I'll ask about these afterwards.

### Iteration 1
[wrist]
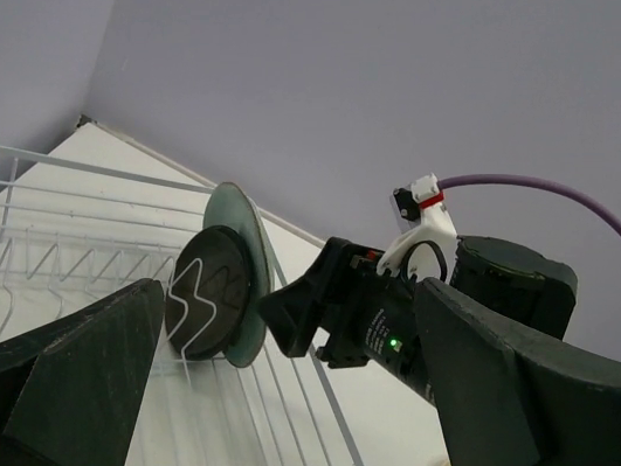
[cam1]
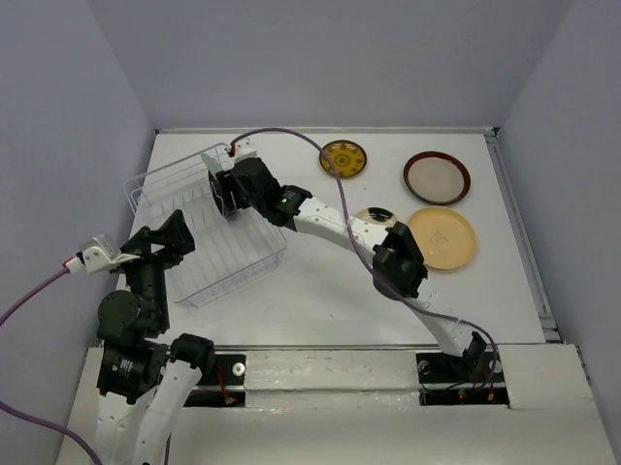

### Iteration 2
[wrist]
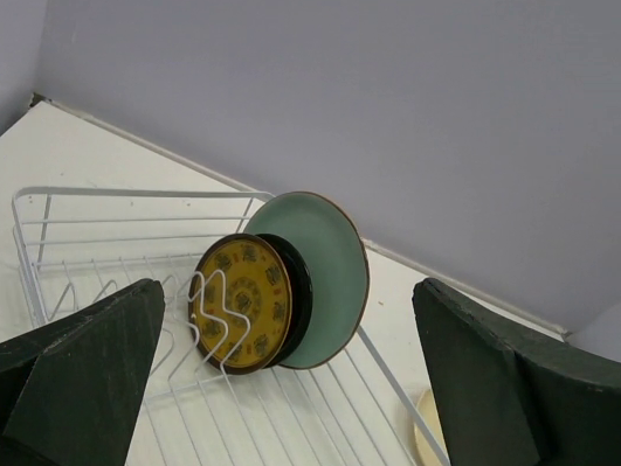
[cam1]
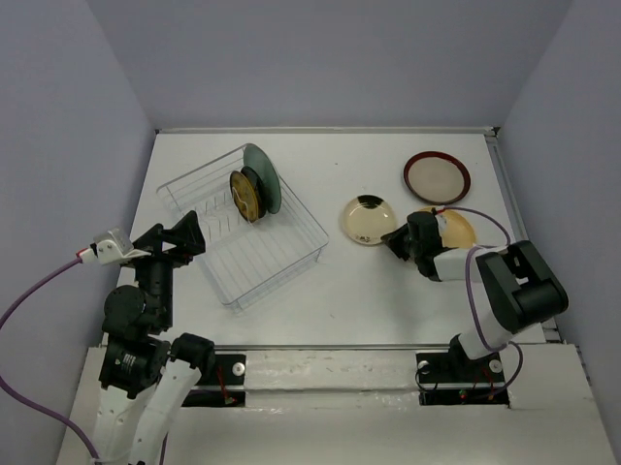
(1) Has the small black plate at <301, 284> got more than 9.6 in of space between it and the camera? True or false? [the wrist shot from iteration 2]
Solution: true
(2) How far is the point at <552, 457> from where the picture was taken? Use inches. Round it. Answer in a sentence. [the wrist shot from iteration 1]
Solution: The point at <552, 457> appears at a camera distance of 3 in.
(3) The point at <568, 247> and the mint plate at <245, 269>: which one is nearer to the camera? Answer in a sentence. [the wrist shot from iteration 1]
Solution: In the depth comparison of the point at <568, 247> and the mint plate at <245, 269>, the closer one is the mint plate at <245, 269>.
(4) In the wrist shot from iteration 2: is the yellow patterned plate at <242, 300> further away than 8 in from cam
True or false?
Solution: true
